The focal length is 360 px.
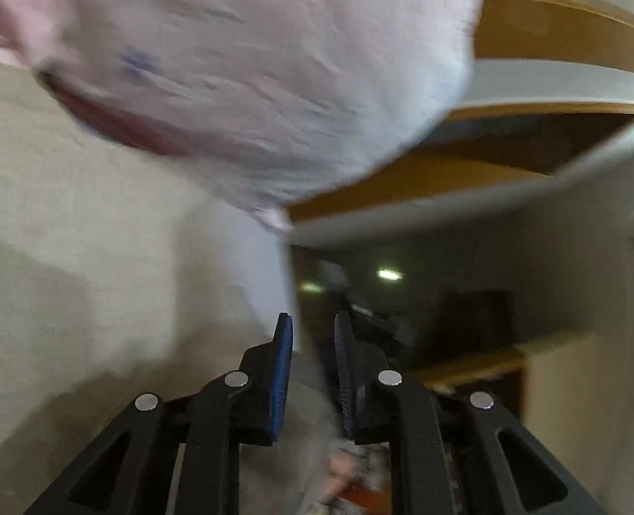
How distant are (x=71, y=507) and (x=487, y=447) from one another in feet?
0.26

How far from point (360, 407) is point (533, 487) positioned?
45mm

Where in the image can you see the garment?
(277, 61)

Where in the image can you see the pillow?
(240,53)

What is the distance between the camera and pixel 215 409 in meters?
0.07

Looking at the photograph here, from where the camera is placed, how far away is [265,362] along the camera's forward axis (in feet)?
0.30

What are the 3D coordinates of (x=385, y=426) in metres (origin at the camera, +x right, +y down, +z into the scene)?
(0.015, 0.037, 0.068)

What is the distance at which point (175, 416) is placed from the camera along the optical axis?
0.07 m

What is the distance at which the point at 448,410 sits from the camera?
0.236 ft

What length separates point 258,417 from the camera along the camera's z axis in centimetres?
7.0

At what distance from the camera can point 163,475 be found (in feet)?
0.19

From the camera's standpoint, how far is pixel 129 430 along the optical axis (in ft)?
0.20

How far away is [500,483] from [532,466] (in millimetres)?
12

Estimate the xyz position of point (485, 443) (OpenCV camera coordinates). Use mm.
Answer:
(34, 37, 55)

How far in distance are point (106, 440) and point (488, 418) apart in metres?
0.08

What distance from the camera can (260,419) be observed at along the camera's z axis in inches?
2.74
